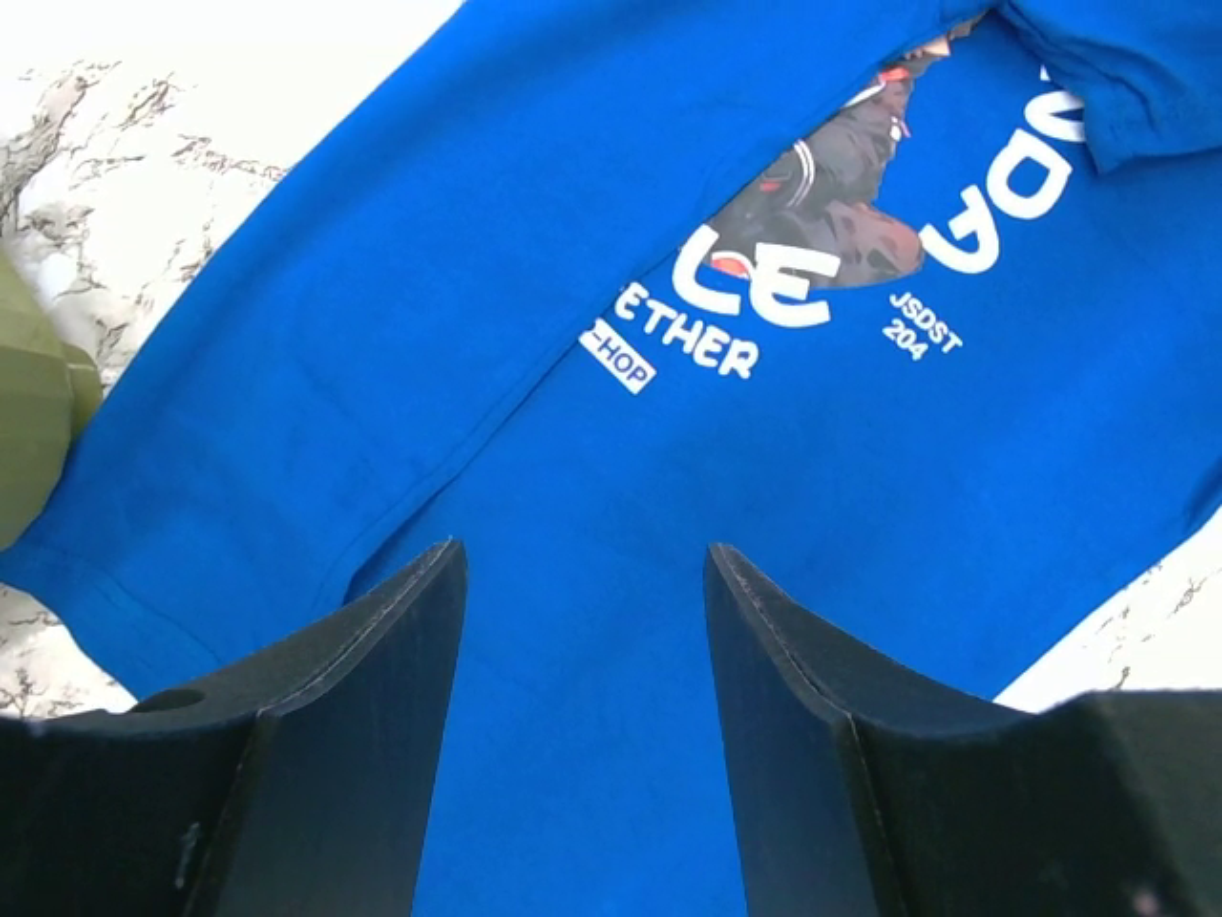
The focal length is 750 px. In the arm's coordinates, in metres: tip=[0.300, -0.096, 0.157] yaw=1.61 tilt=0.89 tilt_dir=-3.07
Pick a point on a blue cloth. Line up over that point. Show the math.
Blue cloth: at (951, 438)
Going straight down, the gripper lands at: (615, 522)
Error right in the picture ≈ 0.128 m
Error up in the picture ≈ 0.032 m
Picture right, in the arm's axes = (cos(yaw), sin(yaw)) = (cos(1.61), sin(1.61)) = (-0.039, 0.999)
Picture up, in the arm's axes = (-sin(yaw), cos(yaw)) = (-0.999, -0.039)
Move = error right × picture right + error up × picture up = 0.128 × (-0.039, 0.999) + 0.032 × (-0.999, -0.039) = (-0.037, 0.127) m
New position = tip + move = (0.300, -0.096) + (-0.037, 0.127) = (0.263, 0.031) m
Length of the move = √((-0.037)² + 0.127²) = 0.132 m
Lined up already (within 0.02 m)? 0.132 ≥ 0.02, so no
